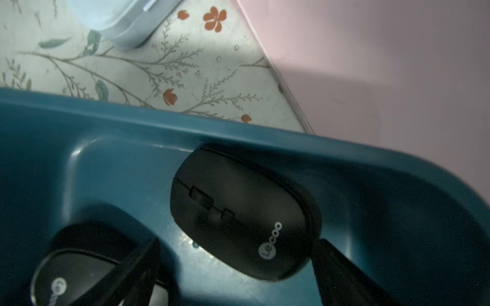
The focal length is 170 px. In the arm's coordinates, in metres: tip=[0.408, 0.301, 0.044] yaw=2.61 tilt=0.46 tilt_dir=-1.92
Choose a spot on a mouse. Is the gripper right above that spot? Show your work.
Mouse: at (244, 212)
Where the gripper would land: (239, 244)
Offset right in the picture ≈ 0.002 m
Offset up in the picture ≈ 0.018 m
Picture right, in the arm's axes = (cos(yaw), sin(yaw)) = (cos(2.61), sin(2.61)) = (-0.862, 0.507)
Picture up, in the arm's axes = (-sin(yaw), cos(yaw)) = (-0.507, -0.862)
Move = offset right * picture right + offset up * picture up = 0.002 * (-0.862, 0.507) + 0.018 * (-0.507, -0.862) = (-0.011, -0.015) m
Goal = tip + move = (0.408, 0.301) + (-0.011, -0.015) = (0.397, 0.286) m
Distance to move = sqrt((-0.011)^2 + (-0.015)^2) = 0.019 m
Lined up (within 0.02 m)? 0.019 < 0.02, so yes
